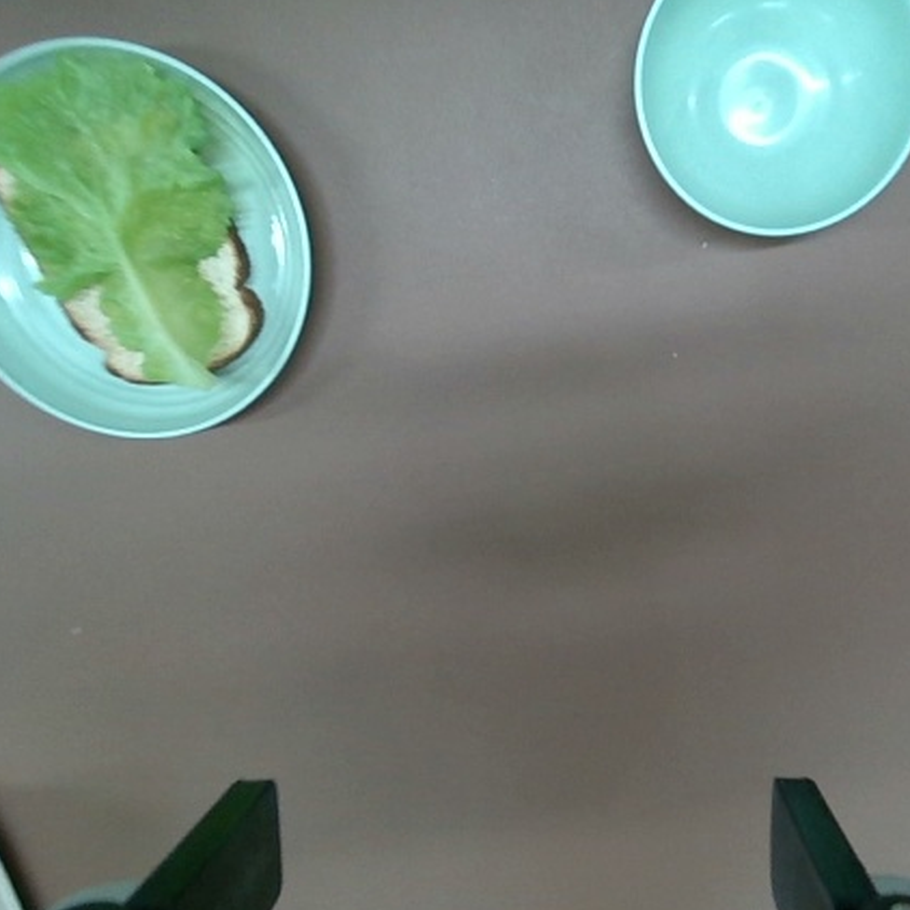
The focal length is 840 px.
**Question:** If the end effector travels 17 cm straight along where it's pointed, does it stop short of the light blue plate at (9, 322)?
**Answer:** Yes

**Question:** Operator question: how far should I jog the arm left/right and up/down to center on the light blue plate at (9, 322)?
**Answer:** Left by 30.1 cm / up by 12.3 cm

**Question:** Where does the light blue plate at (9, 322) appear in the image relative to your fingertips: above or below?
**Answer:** Above

